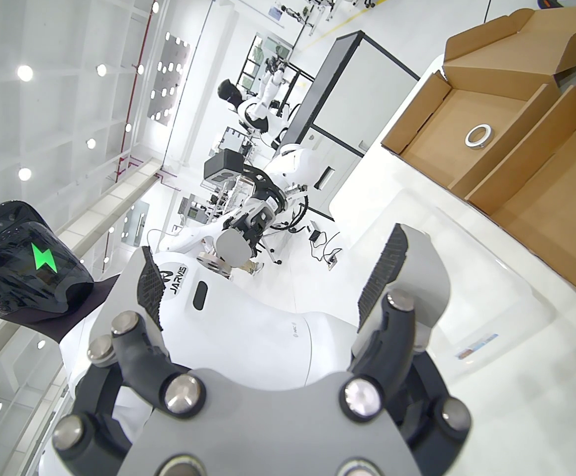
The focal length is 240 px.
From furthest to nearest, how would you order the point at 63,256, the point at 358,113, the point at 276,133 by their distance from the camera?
the point at 276,133
the point at 358,113
the point at 63,256

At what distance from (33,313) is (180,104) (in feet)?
18.102

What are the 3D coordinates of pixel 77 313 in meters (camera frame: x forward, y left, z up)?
(0.405, 0.388, -0.140)

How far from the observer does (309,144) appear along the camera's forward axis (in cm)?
102.1

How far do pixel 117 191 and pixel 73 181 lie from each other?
2.709ft

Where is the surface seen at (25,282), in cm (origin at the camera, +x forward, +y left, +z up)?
(34.9, 43.2, -7.4)

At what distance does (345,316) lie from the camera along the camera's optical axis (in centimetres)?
176.0

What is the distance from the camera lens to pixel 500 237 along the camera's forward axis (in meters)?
0.387

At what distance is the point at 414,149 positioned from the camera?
2.118 feet

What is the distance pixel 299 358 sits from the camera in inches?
19.23

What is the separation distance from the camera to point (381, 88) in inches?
37.59

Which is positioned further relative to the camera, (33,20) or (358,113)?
(33,20)

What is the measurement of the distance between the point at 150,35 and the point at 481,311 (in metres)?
5.871

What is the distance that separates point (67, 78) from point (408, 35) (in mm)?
4284

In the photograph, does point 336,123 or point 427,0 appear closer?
point 336,123

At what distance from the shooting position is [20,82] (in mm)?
2303

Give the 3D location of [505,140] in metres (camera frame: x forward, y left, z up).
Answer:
(0.379, -0.353, 0.157)

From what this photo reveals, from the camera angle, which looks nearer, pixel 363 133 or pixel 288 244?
pixel 363 133

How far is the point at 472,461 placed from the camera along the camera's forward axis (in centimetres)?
30.1

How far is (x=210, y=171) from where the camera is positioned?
1.164 feet

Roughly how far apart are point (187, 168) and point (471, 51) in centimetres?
566.3

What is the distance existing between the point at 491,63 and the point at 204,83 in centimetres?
534.3

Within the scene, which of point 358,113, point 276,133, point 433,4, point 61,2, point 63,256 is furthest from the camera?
point 61,2
